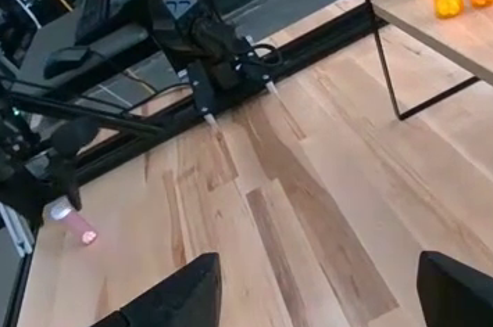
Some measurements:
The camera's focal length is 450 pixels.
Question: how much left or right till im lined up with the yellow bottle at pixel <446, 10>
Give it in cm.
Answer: right by 11.7 centimetres

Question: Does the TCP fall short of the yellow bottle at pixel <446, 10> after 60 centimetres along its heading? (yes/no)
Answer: no

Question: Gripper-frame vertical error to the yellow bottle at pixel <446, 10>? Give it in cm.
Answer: up by 6.6 centimetres

